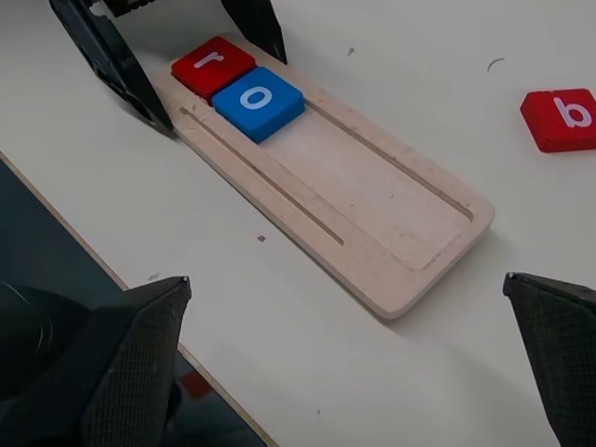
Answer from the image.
Looking at the surface at (x=552, y=105) and the surface at (x=370, y=357), what sits nearer the lens is the surface at (x=370, y=357).
The surface at (x=187, y=104) and the surface at (x=540, y=351) differ in depth, and the closer of them is the surface at (x=540, y=351).
The camera sees the surface at (x=575, y=150) at a depth of 0.211 m.
The surface at (x=36, y=144) sits 0.226 m from the camera.
Taking depth into account, the surface at (x=36, y=144) and the surface at (x=540, y=351) are 0.229 m apart.
